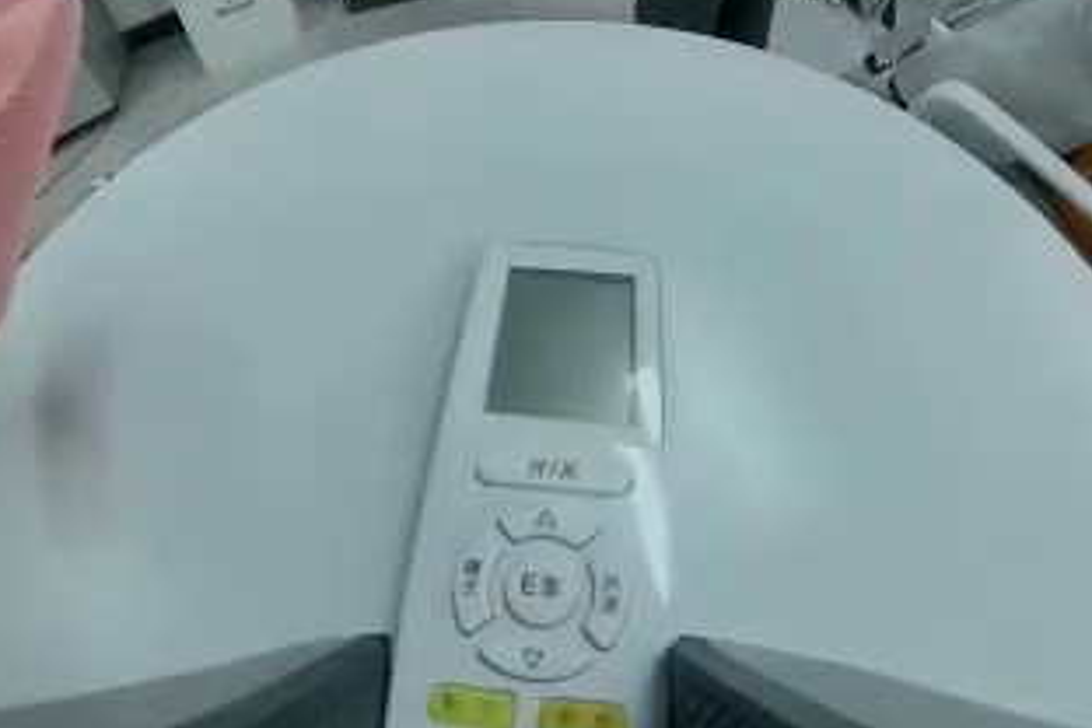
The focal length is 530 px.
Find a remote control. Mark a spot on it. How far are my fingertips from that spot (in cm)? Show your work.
Where the fingertips would meet: pixel (500, 632), depth ≈ 10.7 cm
Remote control: pixel (533, 621), depth ≈ 10.5 cm
Ahead = object depth - fingertip depth = 10.5 - 10.7 = -0.2 cm
Right of the fingertips ≈ 0.7 cm
Down from the fingertips ≈ -0.3 cm
Total distance = √(ahead² + right² + down²) = √((-0.2)² + 0.7² + (-0.3)²) = 0.8 cm
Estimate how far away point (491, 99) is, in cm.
19.0
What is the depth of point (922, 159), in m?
0.168
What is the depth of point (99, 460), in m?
0.129
